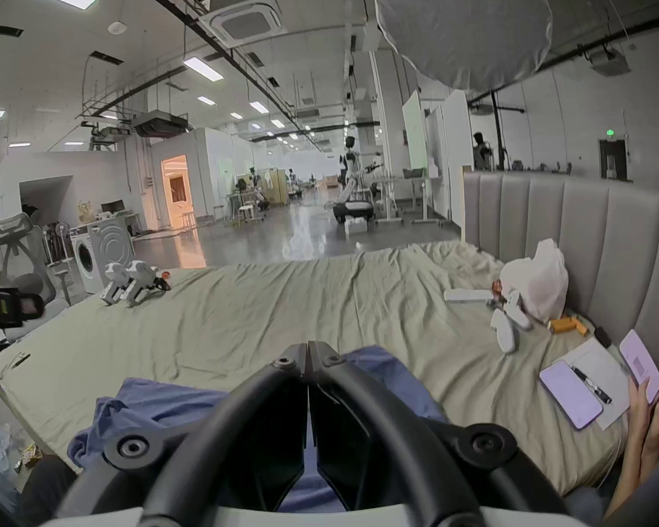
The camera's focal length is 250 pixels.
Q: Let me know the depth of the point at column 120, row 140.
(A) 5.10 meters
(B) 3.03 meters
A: (A) 5.10 meters
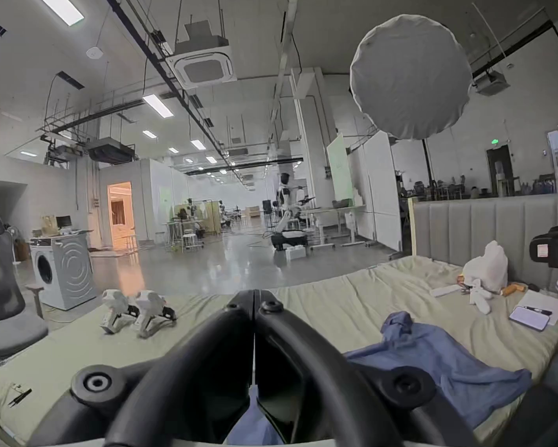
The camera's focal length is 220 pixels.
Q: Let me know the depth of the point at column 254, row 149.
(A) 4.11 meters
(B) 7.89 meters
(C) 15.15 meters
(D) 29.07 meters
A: (B) 7.89 meters
